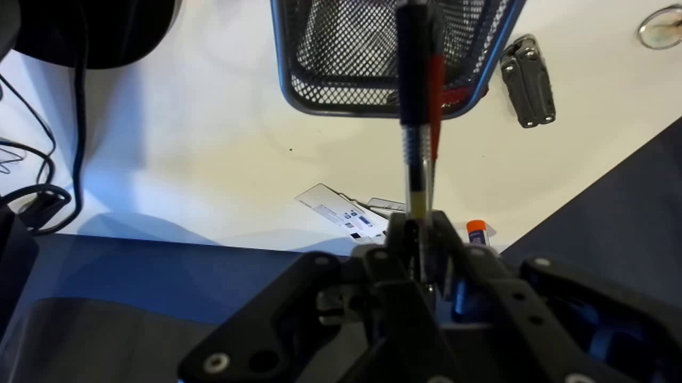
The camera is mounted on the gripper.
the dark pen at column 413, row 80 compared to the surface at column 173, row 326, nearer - The dark pen at column 413, row 80.
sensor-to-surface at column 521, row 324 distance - 86 mm.
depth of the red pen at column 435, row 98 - 139 mm.
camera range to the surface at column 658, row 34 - 308 mm.
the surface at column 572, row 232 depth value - 821 mm.
